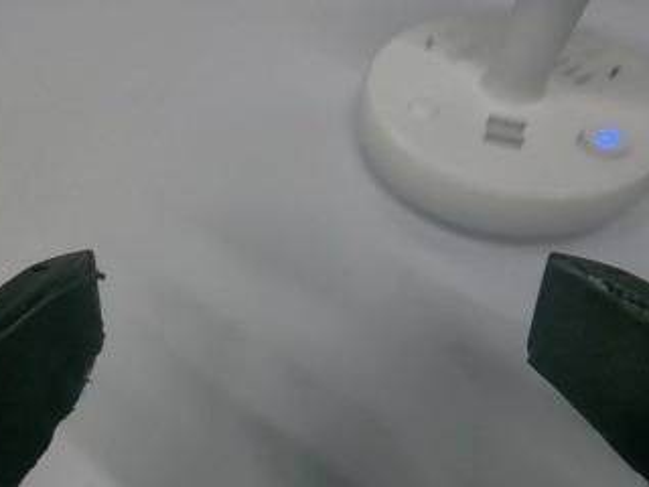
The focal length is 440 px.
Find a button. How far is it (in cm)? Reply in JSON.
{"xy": [603, 138], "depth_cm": 15.8}
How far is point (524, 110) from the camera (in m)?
0.17
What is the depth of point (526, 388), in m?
0.14
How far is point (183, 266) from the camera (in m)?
0.18
